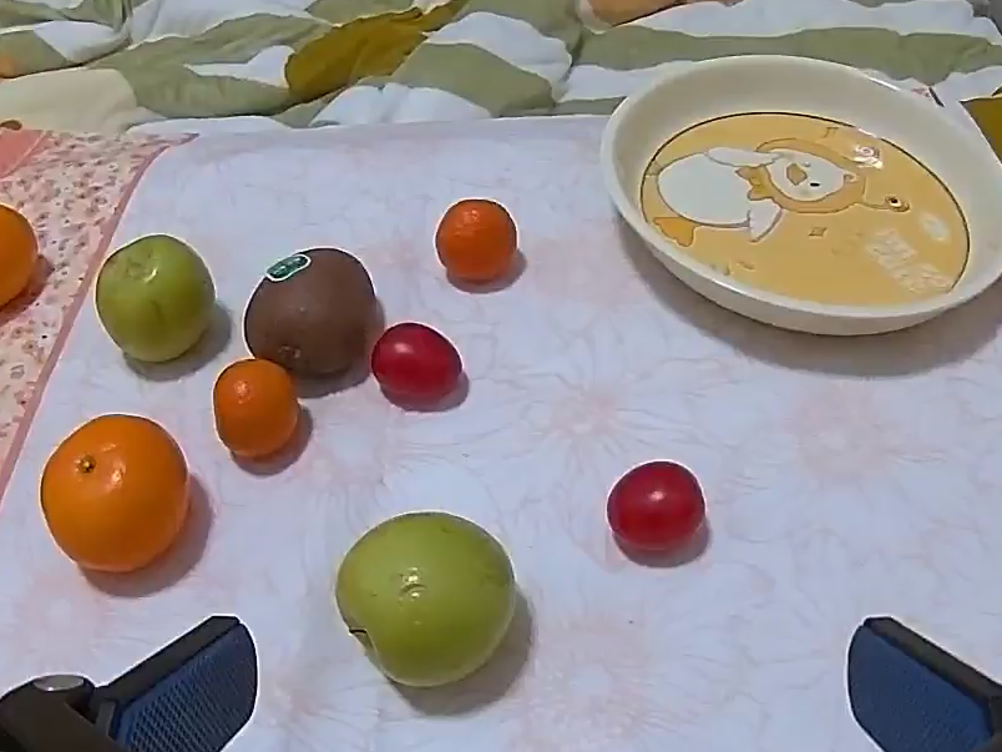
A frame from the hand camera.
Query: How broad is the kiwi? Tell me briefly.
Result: Side to side, the width of the kiwi is about 5.2 centimetres.
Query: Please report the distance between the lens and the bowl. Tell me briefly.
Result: The camera sees the bowl at a depth of 44.4 centimetres.
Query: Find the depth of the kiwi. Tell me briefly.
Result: The kiwi lies at roughly 36.2 centimetres from the camera.
